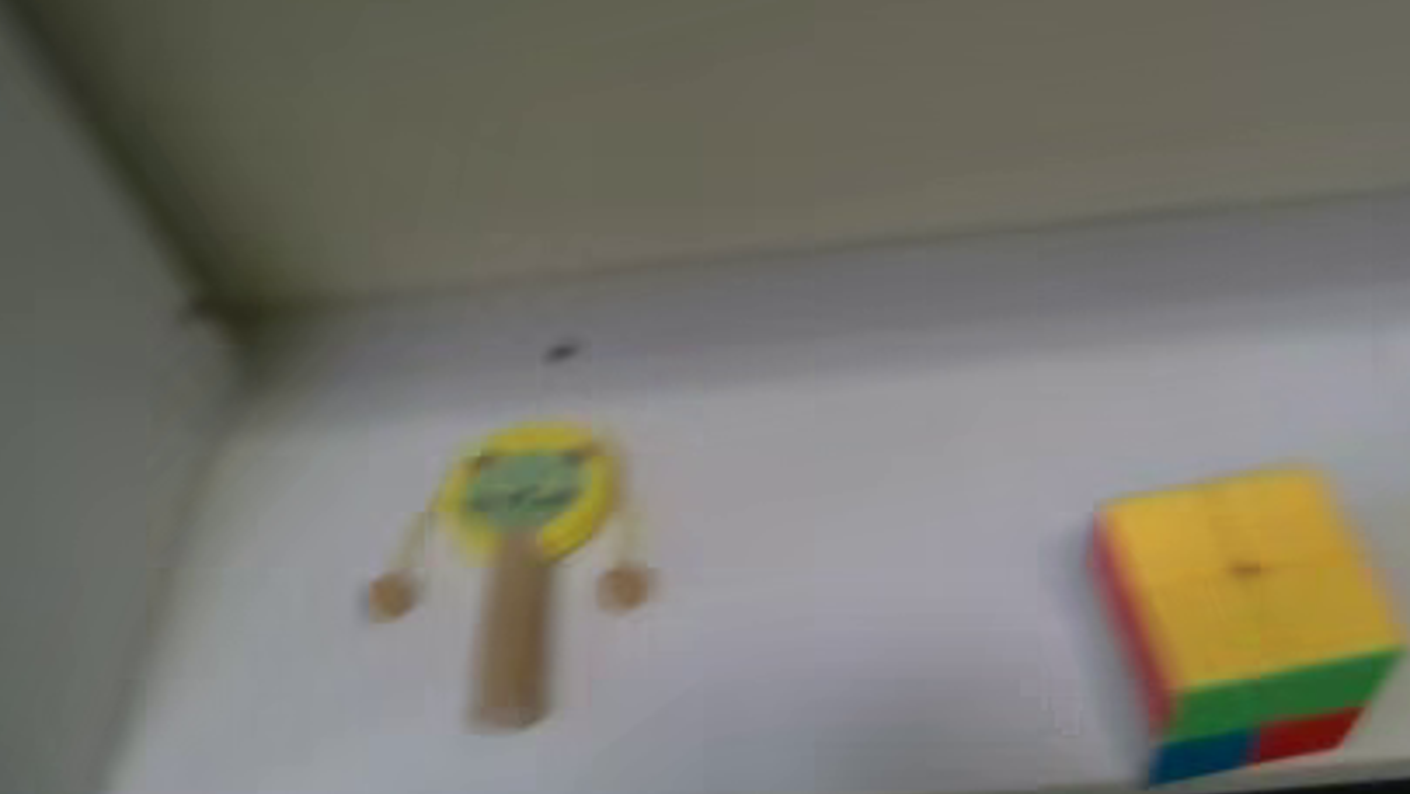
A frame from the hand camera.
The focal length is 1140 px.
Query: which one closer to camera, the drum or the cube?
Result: The cube.
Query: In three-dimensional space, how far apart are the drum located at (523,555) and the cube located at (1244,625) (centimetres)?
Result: Approximately 19.0 cm.
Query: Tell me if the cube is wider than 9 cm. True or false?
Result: False.
